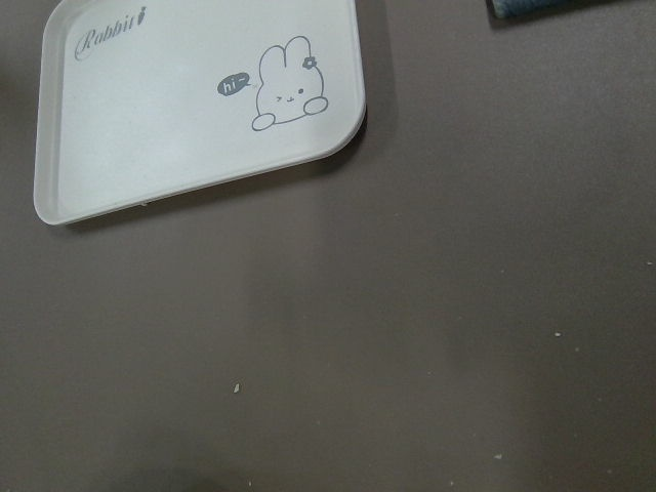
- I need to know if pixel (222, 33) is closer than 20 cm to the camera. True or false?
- False.
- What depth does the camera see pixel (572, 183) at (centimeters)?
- Approx. 25.0 cm.
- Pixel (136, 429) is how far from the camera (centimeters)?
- Approx. 34.3 cm.
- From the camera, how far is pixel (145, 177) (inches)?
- Approx. 14.9 in.
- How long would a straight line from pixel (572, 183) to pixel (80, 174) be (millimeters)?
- Approx. 381 mm.
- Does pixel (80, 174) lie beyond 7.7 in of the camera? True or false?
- True.
